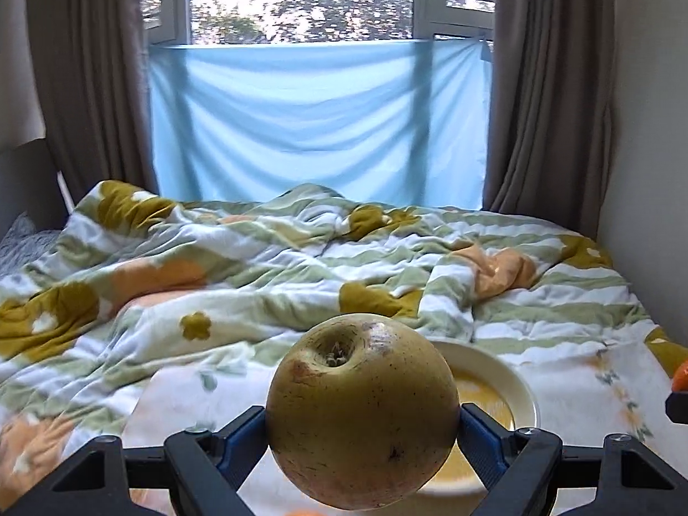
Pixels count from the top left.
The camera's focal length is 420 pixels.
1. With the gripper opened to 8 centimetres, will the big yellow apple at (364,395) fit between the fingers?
Yes.
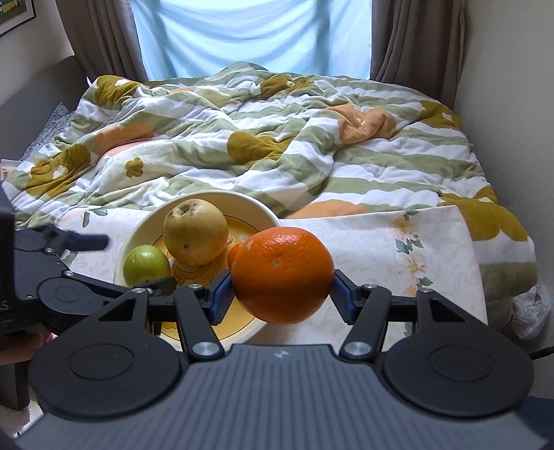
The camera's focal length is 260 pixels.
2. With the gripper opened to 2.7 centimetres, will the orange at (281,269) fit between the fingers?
No.
